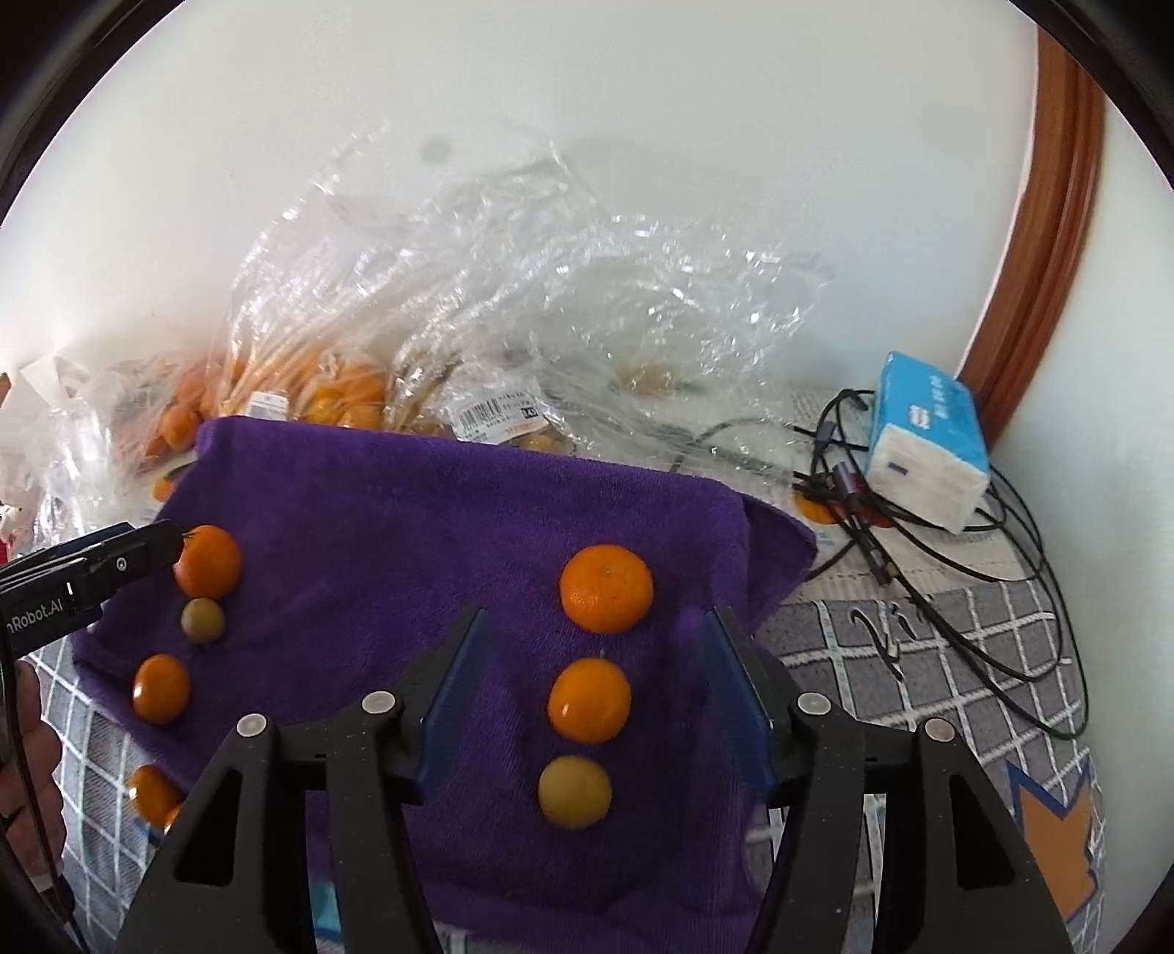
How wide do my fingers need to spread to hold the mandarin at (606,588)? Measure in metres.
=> 0.040 m.
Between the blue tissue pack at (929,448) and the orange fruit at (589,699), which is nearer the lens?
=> The orange fruit.
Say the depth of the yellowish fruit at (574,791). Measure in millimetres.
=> 132 mm.
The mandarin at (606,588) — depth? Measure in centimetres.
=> 18.4 cm.
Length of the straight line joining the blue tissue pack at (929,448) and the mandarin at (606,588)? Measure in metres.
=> 0.224 m.
